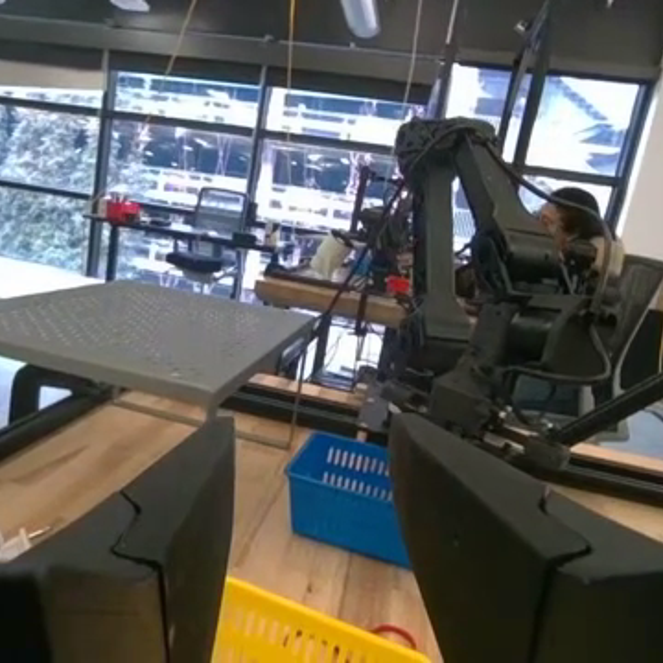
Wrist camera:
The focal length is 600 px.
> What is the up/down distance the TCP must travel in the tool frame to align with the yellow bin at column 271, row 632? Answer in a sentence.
The gripper's vertical error to the yellow bin at column 271, row 632, expressed in its own frame, is 20.6 cm down.
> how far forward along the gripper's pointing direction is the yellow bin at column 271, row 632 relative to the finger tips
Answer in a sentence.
The approach depth from the fingertips to the yellow bin at column 271, row 632 is about 15.2 cm.
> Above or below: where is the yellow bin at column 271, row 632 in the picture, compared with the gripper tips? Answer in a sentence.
The yellow bin at column 271, row 632 appears below the gripper tips in the picture.
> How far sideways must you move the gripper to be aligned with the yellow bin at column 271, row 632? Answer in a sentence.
I need to move sideways to line up with the yellow bin at column 271, row 632, and the move is 0.7 cm left.
